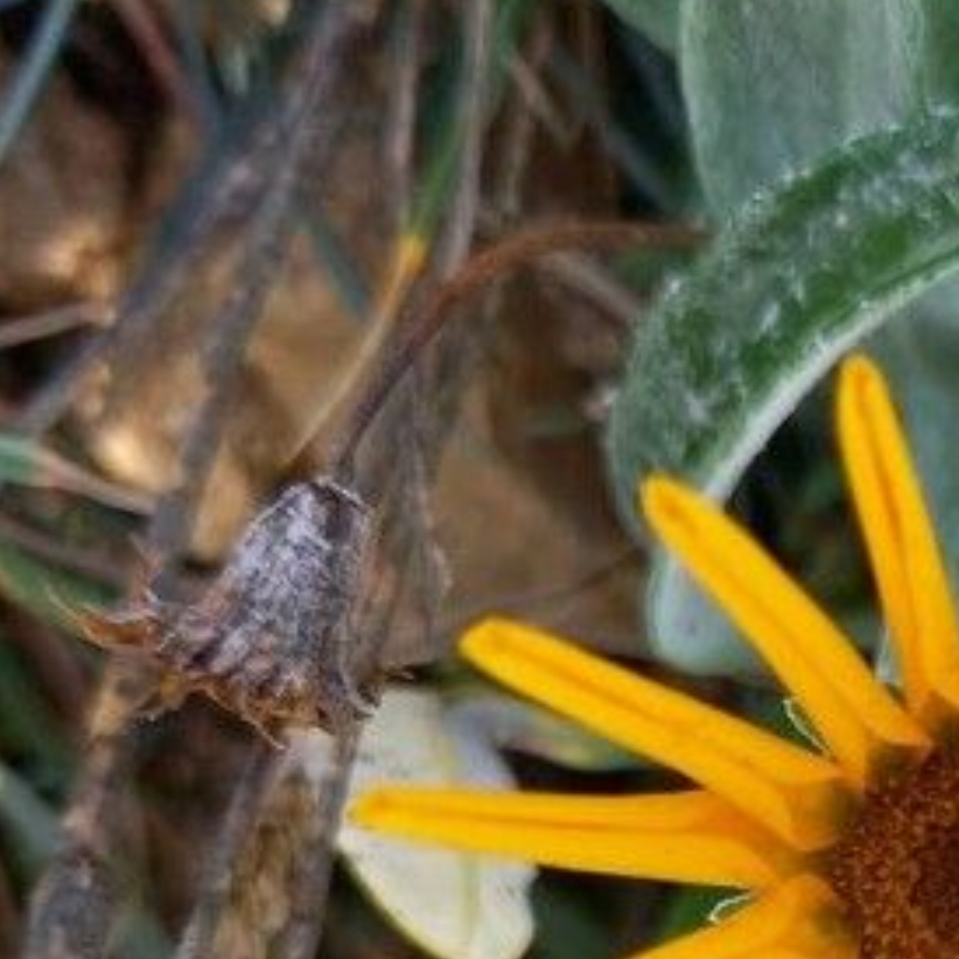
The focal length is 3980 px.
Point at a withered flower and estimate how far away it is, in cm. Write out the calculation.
Pixel: (264, 617)
Endpoints: (162, 705), (369, 519)
Span in the image = sqrt((369 - 162)^2 + (705 - 519)^2) = 278 px
True span: about 1.4 cm
Distance from the camera = focal length * true span / span in the image = 3980 * 1.4 / 278 = 20.0 cm
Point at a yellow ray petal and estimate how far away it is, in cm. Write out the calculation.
Pixel: (586, 831)
Endpoints: (351, 806), (782, 855)
Span in the image = sqrt((782 - 351)^2 + (855 - 806)^2) = 434 px
True span: about 2.0 cm
Distance from the camera = focal length * true span / span in the image = 3980 * 2.0 / 434 = 18.3 cm
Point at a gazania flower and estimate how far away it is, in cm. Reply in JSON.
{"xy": [904, 855], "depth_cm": 19.1}
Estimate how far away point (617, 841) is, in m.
0.182
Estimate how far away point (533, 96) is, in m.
0.255
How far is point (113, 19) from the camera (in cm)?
26.9
